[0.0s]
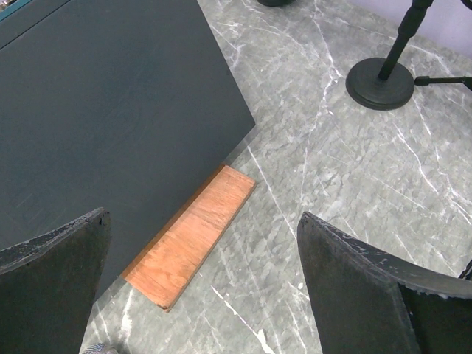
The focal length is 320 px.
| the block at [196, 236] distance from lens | 44.5 centimetres |
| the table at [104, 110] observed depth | 33.6 centimetres |
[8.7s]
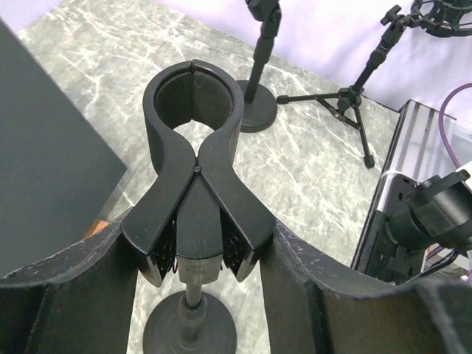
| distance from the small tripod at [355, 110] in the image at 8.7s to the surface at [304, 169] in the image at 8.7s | 13.6 centimetres |
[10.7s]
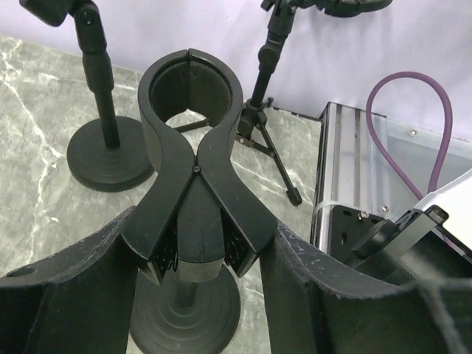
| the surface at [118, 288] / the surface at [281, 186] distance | 32.6 centimetres |
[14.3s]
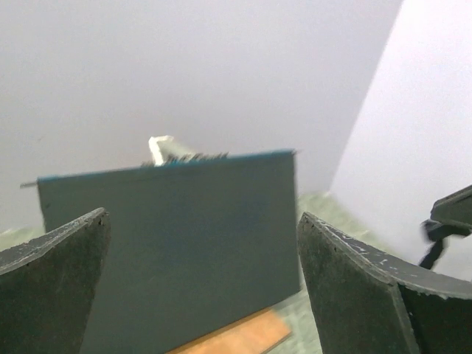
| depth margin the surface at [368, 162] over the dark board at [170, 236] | 51.7 centimetres |
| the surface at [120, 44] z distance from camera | 61.2 centimetres |
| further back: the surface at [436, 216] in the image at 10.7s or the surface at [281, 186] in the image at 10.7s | the surface at [281, 186] in the image at 10.7s |
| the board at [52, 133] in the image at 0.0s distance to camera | 30.6 centimetres |
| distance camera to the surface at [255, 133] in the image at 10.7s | 44.9 centimetres |
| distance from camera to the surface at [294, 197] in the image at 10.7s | 39.0 centimetres |
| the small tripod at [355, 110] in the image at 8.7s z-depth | 55.0 centimetres |
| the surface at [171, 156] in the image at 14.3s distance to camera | 55.0 centimetres |
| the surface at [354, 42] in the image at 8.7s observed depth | 60.2 centimetres |
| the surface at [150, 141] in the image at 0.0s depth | 38.5 centimetres |
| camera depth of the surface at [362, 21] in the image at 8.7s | 56.7 centimetres |
